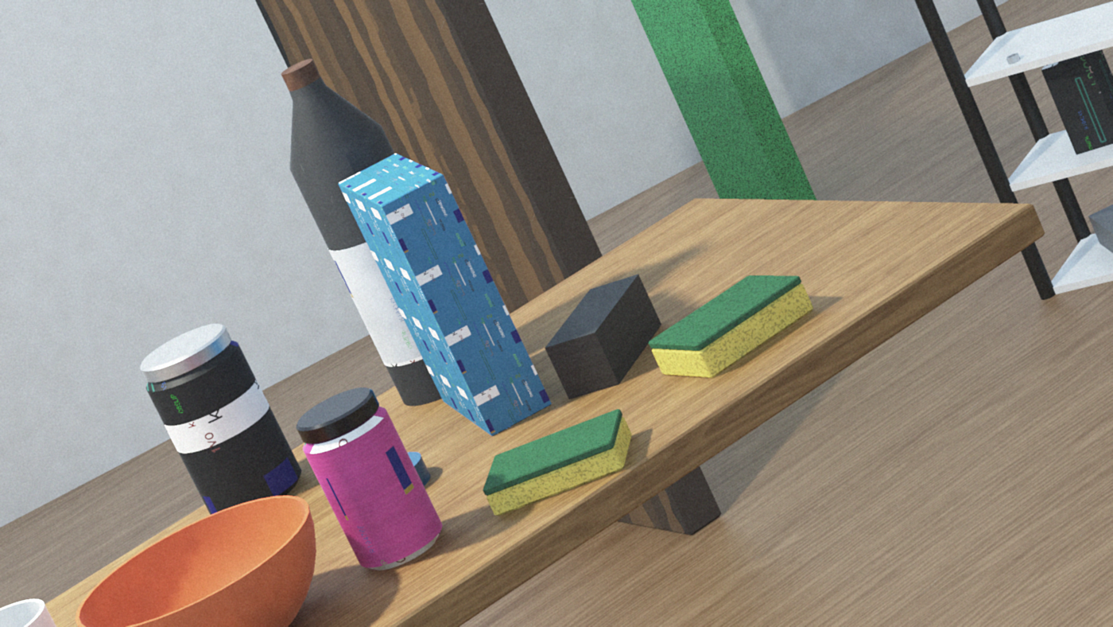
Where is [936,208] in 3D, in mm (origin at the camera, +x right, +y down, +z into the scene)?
(318, -87, 2738)

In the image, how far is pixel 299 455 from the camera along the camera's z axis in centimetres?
288.1

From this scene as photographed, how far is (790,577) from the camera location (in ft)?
12.687

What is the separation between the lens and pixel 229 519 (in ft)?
8.374

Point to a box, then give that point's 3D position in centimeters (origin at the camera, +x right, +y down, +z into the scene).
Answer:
(445, 293), at (-9.0, -1.6, 265.9)

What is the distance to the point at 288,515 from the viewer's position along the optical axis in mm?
2520

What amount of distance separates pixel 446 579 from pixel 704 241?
24.71 inches

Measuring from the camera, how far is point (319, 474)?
2.483 m

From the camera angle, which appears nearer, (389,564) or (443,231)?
(389,564)

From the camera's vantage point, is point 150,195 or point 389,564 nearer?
point 389,564

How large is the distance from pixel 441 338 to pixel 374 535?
251 mm

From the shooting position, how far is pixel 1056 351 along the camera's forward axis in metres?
4.176

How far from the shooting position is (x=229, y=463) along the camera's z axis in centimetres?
276.1

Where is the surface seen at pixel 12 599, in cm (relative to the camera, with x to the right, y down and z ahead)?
(-85.8, 45.1, 516.2)

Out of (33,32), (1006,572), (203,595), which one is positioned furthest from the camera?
(33,32)

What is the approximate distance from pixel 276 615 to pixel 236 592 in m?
0.047

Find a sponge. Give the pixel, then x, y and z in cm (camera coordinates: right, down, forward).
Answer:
(731,325), at (13.8, 1.0, 258.9)

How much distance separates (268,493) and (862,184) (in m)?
2.601

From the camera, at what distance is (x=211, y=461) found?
276.3 centimetres
